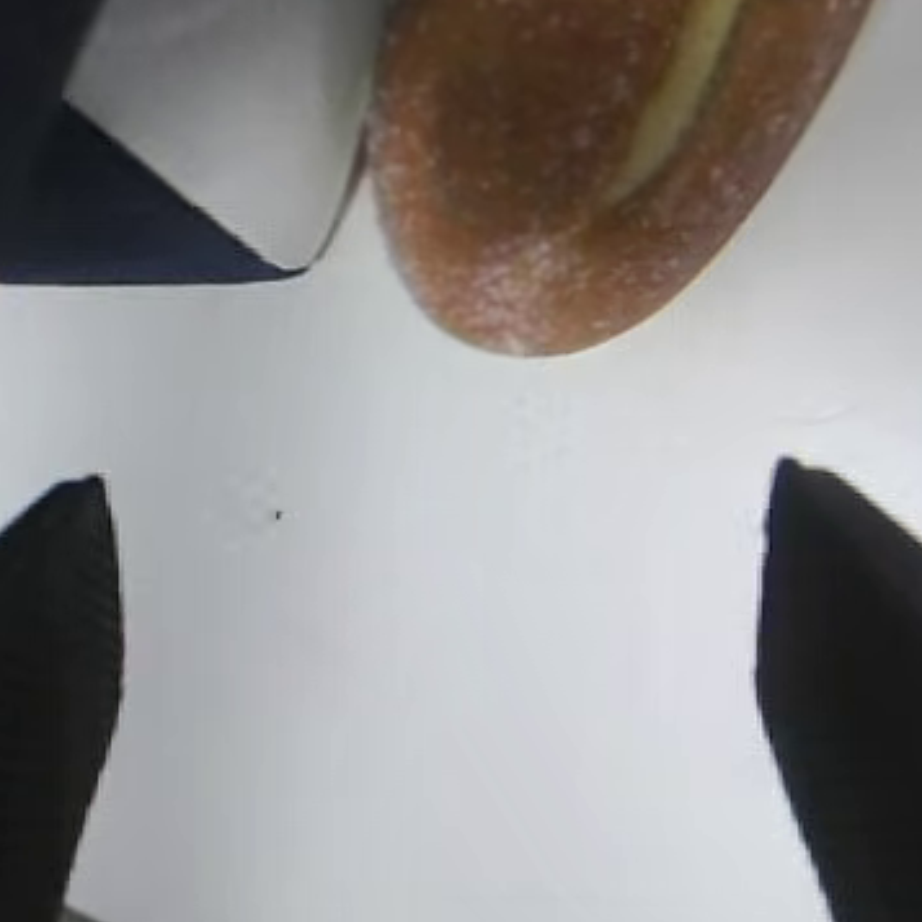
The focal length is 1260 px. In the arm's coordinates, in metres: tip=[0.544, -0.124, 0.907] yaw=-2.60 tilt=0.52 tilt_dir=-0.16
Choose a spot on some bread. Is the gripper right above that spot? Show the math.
Bread: at (649, 11)
Where the gripper would land: (687, 373)
Offset right in the picture ≈ 0.005 m (measured in the arm's xy plane; from this camera angle, the point appears left of the landing spot)
Offset up in the picture ≈ 0.059 m
Picture right, in the arm's axes = (cos(yaw), sin(yaw)) = (cos(-2.60), sin(-2.60)) = (-0.857, -0.516)
Picture up, in the arm's axes = (-sin(yaw), cos(yaw)) = (0.516, -0.857)
Move = offset right · picture right + offset up · picture up = 0.005 · (-0.857, -0.516) + 0.059 · (0.516, -0.857) = (0.026, -0.053) m
Goal = tip + move = (0.544, -0.124) + (0.026, -0.053) = (0.570, -0.177) m
Length of the move = √(0.026² + (-0.053)²) = 0.059 m
Lined up (within 0.02 m)? 0.059 ≥ 0.02, so no
